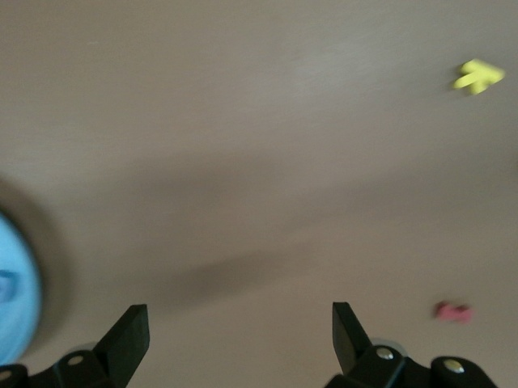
(1) Measured only along the gripper's pointing direction, how far away from the fingertips is the blue plate near (20, 282)?
Solution: Close to 4.3 inches.
(2) Which direction, left or right, aligns the end effector with the blue plate near (20, 282)?
Solution: Left for the blue plate near (20, 282).
